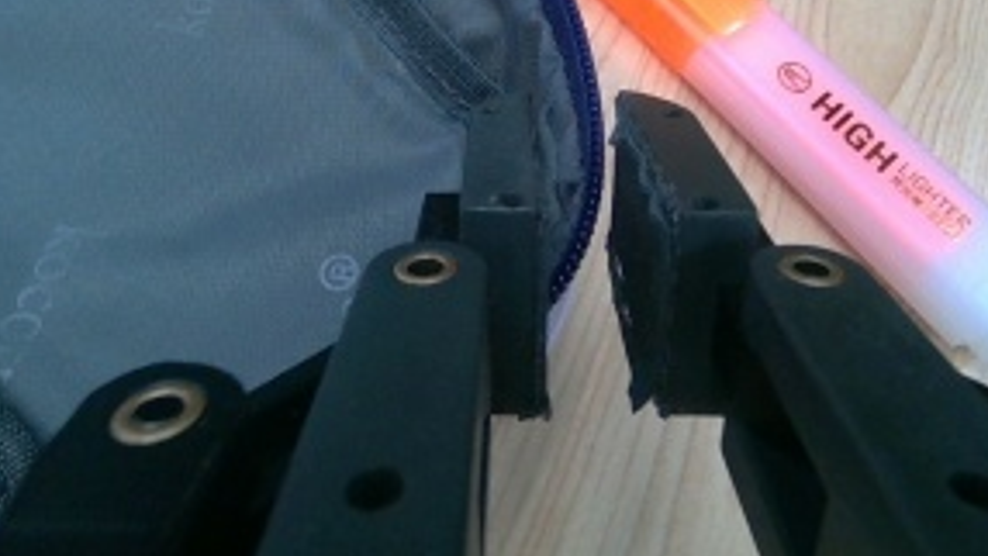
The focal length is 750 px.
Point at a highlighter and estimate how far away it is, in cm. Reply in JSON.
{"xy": [948, 253], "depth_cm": 13.9}
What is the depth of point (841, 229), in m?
0.149
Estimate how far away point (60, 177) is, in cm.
11.3
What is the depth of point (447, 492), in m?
0.050
